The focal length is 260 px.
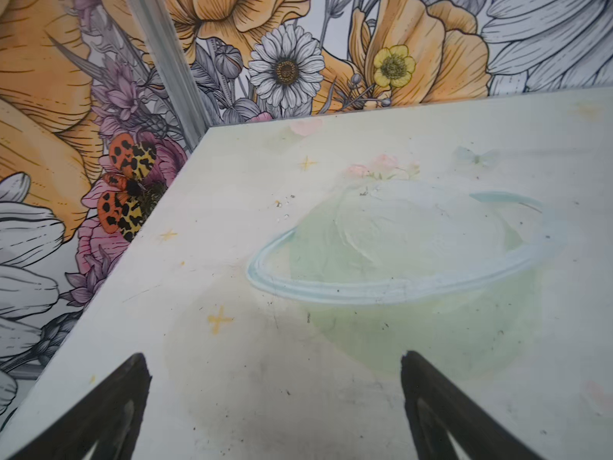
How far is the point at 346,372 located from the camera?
0.19 metres

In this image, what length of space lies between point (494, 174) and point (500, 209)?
0.05 meters

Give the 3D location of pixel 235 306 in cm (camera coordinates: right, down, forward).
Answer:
(-6.6, 6.4, 23.0)

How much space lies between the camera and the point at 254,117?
1.610 ft

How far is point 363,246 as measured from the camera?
25.5 centimetres

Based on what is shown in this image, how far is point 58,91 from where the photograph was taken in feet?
0.83

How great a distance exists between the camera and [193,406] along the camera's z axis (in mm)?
182

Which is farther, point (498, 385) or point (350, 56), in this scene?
point (350, 56)

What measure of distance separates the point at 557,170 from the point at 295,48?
0.36 metres

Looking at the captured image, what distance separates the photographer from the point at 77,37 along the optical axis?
27.0cm

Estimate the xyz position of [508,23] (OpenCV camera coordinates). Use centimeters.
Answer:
(26.0, -25.1, 36.2)

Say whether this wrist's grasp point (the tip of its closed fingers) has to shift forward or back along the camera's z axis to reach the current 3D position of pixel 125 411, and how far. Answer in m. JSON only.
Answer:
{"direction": "back", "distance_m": 0.018}

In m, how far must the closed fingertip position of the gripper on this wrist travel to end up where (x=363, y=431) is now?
0.11

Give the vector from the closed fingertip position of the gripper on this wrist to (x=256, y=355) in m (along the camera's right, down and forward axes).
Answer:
(-0.027, 0.043, 0.106)

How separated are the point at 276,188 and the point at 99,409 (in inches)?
10.92

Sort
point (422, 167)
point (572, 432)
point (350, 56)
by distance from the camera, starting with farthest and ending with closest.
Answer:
1. point (350, 56)
2. point (422, 167)
3. point (572, 432)

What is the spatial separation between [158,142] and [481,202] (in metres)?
0.45

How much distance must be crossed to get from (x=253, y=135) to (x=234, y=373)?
0.34 m

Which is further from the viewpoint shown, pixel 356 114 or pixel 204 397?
pixel 356 114

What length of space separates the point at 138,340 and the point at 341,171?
0.904 feet

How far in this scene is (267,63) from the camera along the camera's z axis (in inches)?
16.54

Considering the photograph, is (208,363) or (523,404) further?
(208,363)

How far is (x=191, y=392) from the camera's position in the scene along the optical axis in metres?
0.19

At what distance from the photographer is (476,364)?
186 millimetres

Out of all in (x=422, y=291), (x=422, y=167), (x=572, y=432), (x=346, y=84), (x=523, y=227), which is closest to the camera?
(x=572, y=432)

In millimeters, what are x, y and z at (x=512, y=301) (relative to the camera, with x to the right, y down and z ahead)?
(148, 48, 210)

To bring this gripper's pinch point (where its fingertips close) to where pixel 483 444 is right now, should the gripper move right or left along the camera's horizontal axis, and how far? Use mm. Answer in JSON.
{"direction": "right", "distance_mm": 53}
